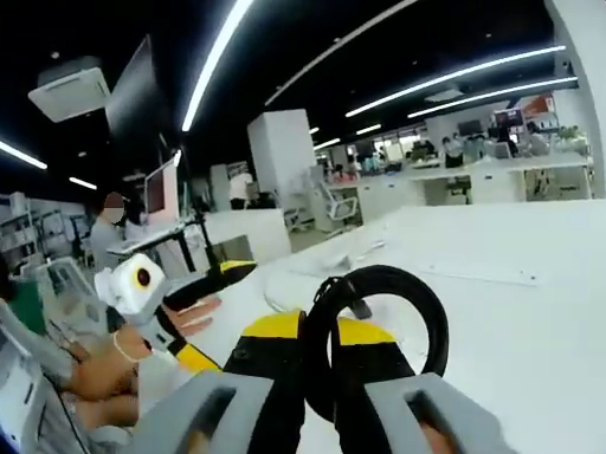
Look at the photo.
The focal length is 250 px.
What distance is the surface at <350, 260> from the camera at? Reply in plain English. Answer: In this image, the depth of the surface at <350, 260> is roughly 0.62 m.
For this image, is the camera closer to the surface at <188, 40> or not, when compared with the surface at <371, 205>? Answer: yes
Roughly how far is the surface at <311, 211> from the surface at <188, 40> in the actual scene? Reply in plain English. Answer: The real-world distance between the surface at <311, 211> and the surface at <188, 40> is approximately 3.34 m.
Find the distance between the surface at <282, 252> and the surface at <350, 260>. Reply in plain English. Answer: The surface at <282, 252> and the surface at <350, 260> sit about 1.82 m from each other.
